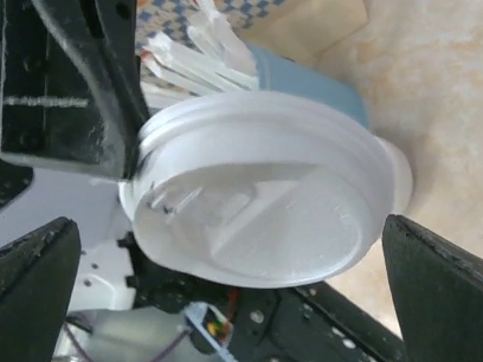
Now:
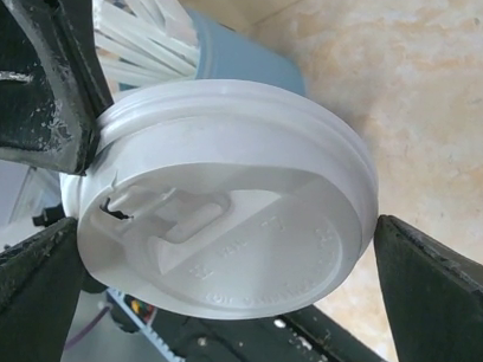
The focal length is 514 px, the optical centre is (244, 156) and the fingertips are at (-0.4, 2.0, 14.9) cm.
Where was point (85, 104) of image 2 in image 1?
[127, 123]
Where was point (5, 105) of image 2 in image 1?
[71, 126]
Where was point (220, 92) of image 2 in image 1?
[238, 102]
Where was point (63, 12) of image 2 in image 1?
[107, 42]
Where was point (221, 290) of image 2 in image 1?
[262, 264]
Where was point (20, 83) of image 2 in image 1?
[79, 108]
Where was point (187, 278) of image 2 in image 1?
[232, 256]
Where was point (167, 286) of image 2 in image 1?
[217, 264]
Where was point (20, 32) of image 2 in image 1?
[73, 66]
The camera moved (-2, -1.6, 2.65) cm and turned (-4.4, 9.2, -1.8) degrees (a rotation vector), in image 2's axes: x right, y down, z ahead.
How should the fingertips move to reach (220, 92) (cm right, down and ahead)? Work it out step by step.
Match in image 1: (238, 102)
Lens distortion: small
Without the rotation = (238, 102) rotated by (4.4, -9.2, 1.8) degrees = (156, 59)
Shift in x = 156 − 220 = -64 px
Pixels from centre = 156 − 244 = -88 px
Depth = (focal length × move right − pixels from centre × move ahead) / shift = (514 × (-2) − (-88) × 2.65) / (-64) = (-1028 − (-233.2)) / (-64) = -794.8 / (-64) = 12.4 cm
Right of the camera = (x − centre x) × depth / focal length = (220 − 244) × 12.4 / 514 = -0.6 cm
Down from the camera = (y − centre y) × depth / focal length = (92 − 156) × 12.4 / 514 = -1.5 cm
From the fingertips = (right, down, depth) − fingertips = (-0.6, -1.5, 12.4) − (-0.4, 2.0, 14.9) = (-0.2, -3.5, -2.5) cm
Between the fingers? no
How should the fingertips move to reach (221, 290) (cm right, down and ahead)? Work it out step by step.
Match in image 1: (262, 264)
Lens distortion: small
Without the rotation = (262, 264) rotated by (4.4, -9.2, 1.8) degrees = (177, 223)
Shift in y = 223 − 290 = -67 px
Pixels from centre = 223 − 156 = 67 px
Depth = (focal length × move down − pixels from centre × move ahead) / shift = (514 × (-1.6) − 67 × 2.65) / (-67) = (-822.4 − 177.55) / (-67) = -999.95 / (-67) = 14.9 cm
Right of the camera = (x − centre x) × depth / focal length = (221 − 244) × 14.9 / 514 = -0.7 cm
Down from the camera = (y − centre y) × depth / focal length = (290 − 156) × 14.9 / 514 = 3.9 cm
From the fingertips = (right, down, depth) − fingertips = (-0.7, 3.9, 14.9) − (-0.4, 2.0, 14.9) = (-0.3, 1.9, 0.0) cm
Between the fingers? maybe
